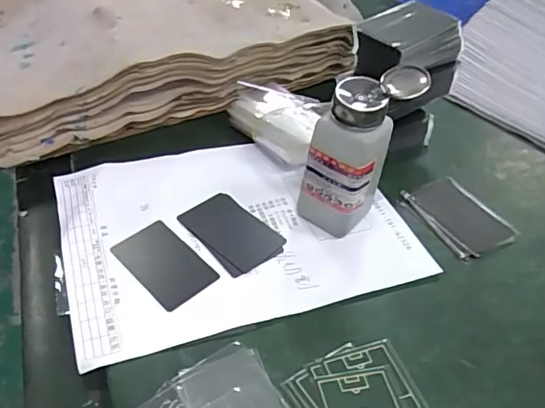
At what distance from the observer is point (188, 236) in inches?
16.92

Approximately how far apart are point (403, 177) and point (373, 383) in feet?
0.769

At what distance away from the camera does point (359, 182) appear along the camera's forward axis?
40.1cm

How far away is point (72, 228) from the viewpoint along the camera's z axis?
420 mm

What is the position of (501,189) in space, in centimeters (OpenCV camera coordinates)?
(22.0, -1.3, 50.5)

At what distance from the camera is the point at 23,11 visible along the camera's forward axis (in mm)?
560

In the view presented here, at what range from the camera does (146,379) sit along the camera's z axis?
33.1 centimetres

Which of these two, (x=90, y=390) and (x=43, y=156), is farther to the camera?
(x=43, y=156)

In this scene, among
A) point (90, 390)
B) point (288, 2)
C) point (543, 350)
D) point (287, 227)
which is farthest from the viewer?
point (288, 2)

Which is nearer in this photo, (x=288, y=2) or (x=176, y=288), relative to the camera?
(x=176, y=288)

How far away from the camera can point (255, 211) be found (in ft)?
1.505

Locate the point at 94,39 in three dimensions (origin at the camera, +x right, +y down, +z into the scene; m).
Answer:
(-0.185, -0.170, 0.510)

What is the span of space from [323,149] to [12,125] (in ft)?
0.947

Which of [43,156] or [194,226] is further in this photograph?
[43,156]

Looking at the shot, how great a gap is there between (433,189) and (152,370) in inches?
12.42

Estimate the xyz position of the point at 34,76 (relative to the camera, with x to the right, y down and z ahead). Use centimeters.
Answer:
(-23.6, -12.6, 48.0)

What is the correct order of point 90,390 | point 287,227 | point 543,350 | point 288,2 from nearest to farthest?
point 90,390 → point 543,350 → point 287,227 → point 288,2

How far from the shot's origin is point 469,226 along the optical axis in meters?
0.463

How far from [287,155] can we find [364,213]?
0.309 ft

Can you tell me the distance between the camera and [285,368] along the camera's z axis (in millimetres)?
348

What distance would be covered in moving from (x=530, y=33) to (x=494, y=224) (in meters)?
0.330

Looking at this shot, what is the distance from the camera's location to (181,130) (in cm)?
54.9

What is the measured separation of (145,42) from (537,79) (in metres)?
0.452
